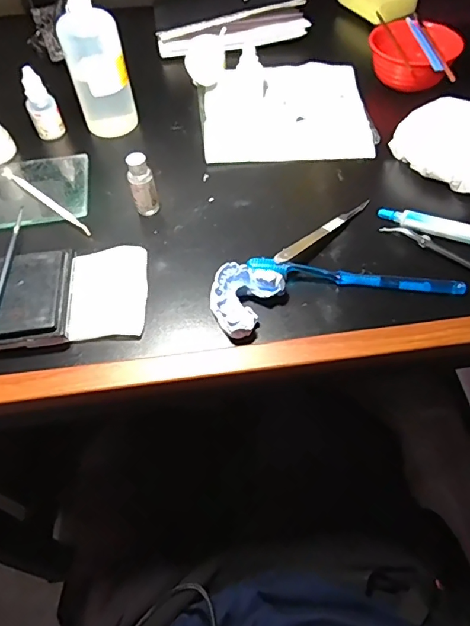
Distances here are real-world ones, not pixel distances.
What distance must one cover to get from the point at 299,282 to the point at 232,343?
0.09 meters

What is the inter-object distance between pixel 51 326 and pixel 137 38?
1.899 feet

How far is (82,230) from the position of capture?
0.46m

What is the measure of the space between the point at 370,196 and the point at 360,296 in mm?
127

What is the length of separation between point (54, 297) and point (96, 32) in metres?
0.29

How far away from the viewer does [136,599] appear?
1.557 ft

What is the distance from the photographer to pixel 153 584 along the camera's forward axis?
481 mm

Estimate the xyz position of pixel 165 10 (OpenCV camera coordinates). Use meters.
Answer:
(-0.103, -0.459, 0.703)

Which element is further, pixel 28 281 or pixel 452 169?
pixel 452 169

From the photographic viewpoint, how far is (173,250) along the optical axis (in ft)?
1.47

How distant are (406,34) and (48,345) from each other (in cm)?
56.6

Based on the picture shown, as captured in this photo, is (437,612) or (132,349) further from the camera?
(437,612)

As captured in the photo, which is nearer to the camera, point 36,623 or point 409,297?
point 409,297

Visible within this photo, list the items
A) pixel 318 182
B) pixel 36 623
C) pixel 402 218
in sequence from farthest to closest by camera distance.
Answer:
pixel 36 623 > pixel 318 182 > pixel 402 218

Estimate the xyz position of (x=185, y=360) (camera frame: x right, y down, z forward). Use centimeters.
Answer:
(-3.9, 3.7, 38.0)

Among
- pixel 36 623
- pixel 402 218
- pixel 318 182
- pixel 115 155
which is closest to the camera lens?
pixel 402 218

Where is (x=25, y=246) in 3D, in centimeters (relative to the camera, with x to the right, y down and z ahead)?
(-20.7, -6.8, 47.7)

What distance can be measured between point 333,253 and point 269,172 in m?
0.13

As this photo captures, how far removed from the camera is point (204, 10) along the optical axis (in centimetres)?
68.2

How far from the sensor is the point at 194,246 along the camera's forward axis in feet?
1.48

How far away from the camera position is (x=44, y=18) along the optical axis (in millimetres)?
672

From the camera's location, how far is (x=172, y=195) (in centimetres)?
49.7

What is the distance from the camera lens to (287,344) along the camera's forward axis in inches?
14.83
